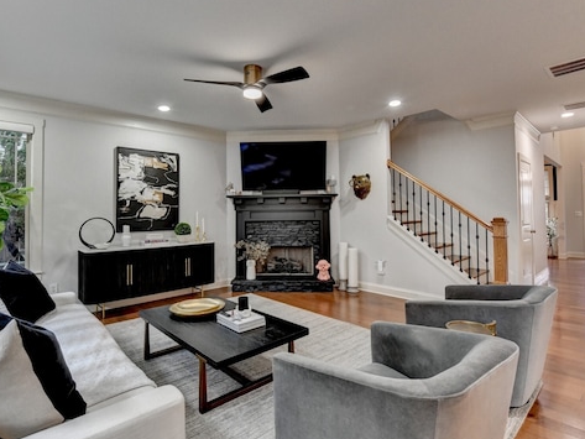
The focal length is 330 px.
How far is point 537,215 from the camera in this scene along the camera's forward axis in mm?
5852

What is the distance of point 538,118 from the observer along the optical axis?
17.0 feet

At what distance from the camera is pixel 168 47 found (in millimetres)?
2714

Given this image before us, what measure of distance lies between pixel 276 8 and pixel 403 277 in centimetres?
402

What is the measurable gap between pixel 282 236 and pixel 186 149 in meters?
2.12

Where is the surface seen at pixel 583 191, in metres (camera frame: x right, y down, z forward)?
(7.16, -0.72, 8.41)

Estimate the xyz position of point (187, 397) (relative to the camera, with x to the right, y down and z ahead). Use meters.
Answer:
(-0.72, 1.20, 2.29)

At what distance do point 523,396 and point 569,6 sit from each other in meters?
2.59

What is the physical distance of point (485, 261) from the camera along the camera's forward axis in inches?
204

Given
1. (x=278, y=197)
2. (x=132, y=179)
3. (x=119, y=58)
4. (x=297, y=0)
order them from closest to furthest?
(x=297, y=0) < (x=119, y=58) < (x=132, y=179) < (x=278, y=197)

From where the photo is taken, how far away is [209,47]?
272cm

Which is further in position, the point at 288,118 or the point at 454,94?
the point at 288,118

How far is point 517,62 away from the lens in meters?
3.14

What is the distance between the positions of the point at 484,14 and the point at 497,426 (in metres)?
2.53

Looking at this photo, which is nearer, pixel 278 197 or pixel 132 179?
pixel 132 179

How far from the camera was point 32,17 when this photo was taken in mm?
2248

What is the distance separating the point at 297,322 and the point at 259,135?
323 cm

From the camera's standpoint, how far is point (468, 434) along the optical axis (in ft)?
3.71

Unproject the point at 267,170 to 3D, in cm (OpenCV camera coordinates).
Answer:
(-42, -83, 552)

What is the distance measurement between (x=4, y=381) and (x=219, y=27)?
2.42 m

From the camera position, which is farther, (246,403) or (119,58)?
(119,58)

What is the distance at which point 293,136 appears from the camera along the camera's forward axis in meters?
5.64

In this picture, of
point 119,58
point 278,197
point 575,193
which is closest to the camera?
point 119,58
